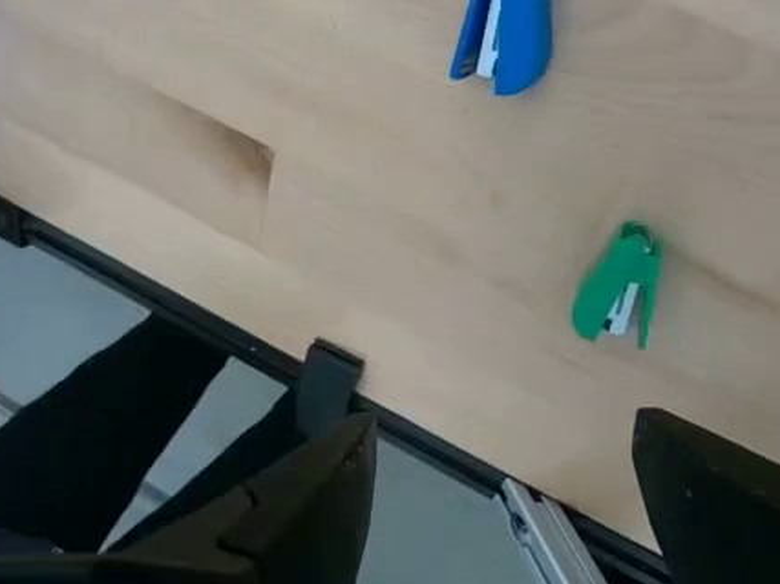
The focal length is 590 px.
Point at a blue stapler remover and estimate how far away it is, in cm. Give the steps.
Pixel: (506, 37)
Opposite edges: (457, 47), (550, 47)
Size in pixels = 550 - 457 = 93 px
Actual size: about 2.6 cm
Distance from the camera = focal length * actual size / size in pixels = 590 * 2.6 / 93 = 16.5 cm
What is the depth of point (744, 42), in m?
0.156
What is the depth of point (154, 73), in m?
0.224
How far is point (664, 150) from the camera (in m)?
0.176
